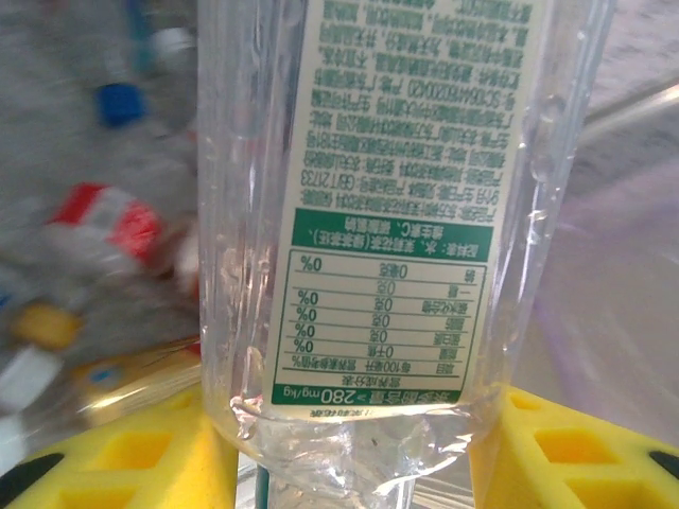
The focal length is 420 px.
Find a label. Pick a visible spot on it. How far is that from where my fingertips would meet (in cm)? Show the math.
Where the fingertips would meet: pixel (350, 411), depth ≈ 9.3 cm
Label: pixel (414, 89), depth ≈ 5.2 cm
Forward = object depth - fingertip depth = 5.2 - 9.3 = -4.1 cm
Right of the fingertips ≈ 0.7 cm
Down from the fingertips ≈ -5.6 cm
Distance = sqrt(forward^2 + right^2 + down^2) = sqrt((-4.1)^2 + 0.7^2 + (-5.6)^2) = 7.0 cm
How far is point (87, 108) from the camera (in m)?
0.313
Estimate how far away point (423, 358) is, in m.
0.061
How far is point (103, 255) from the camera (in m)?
0.250
